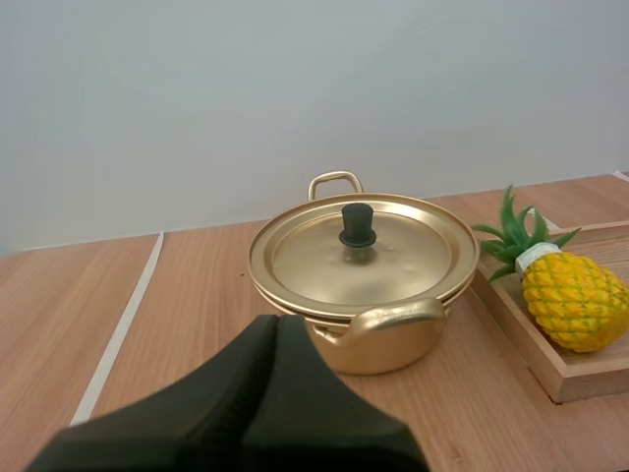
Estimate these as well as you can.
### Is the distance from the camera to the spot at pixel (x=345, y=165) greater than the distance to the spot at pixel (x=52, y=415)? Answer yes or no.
yes

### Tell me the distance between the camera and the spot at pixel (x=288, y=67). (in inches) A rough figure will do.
approx. 16 in

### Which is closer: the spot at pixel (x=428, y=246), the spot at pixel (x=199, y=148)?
the spot at pixel (x=428, y=246)

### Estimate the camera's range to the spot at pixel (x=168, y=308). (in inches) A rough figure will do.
approx. 14 in

